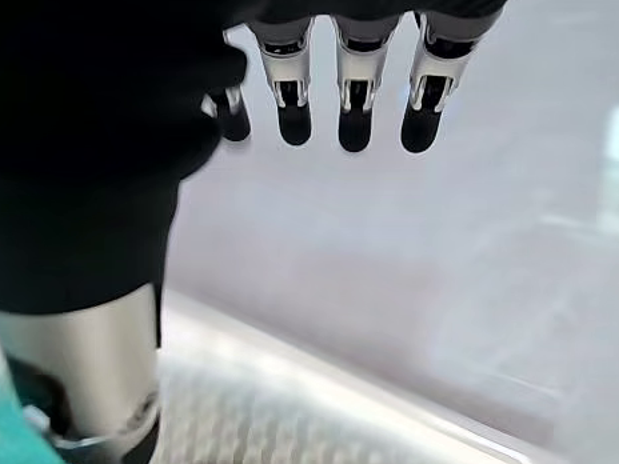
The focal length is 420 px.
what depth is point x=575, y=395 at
Close to 409 mm.

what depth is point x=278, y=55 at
Close to 153 mm.

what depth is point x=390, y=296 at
Close to 484 mm.

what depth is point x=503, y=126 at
Close to 420 mm.

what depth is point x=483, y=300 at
Close to 440 mm.

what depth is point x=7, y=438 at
Close to 195 mm.

